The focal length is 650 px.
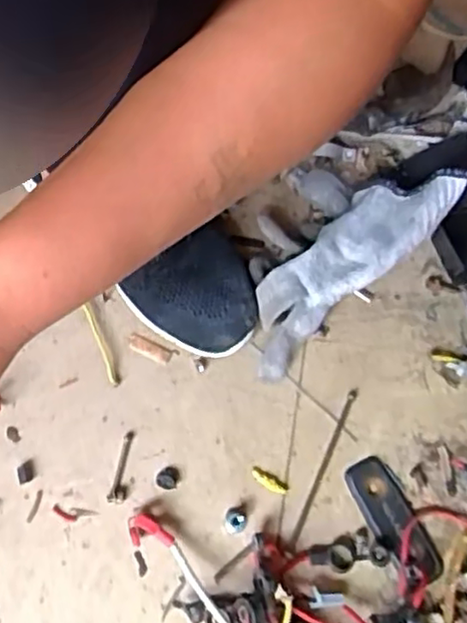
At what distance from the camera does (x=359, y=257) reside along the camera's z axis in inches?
20.12

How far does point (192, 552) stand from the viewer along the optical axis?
1.542ft

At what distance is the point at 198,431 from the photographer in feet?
1.642

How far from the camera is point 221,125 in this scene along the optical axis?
0.239 meters

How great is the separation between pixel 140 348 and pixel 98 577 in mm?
158

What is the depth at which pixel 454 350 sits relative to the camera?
54.8 cm

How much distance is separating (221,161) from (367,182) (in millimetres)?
349

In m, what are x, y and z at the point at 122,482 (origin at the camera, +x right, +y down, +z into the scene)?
(-0.082, 0.118, 0.479)

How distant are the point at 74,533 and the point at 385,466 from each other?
0.732 feet

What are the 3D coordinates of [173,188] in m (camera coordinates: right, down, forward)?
(-0.023, -0.046, 0.236)

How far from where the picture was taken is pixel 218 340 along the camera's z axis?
49.8cm

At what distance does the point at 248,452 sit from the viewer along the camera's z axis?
49.9cm

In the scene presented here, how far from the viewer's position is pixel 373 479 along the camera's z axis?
0.506 metres

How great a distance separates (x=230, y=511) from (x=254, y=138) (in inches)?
12.12

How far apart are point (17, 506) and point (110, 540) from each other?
0.069 metres

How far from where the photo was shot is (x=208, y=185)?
24.4cm

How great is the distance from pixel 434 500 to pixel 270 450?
0.118m

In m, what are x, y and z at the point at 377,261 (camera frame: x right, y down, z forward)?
(0.101, -0.041, 0.505)
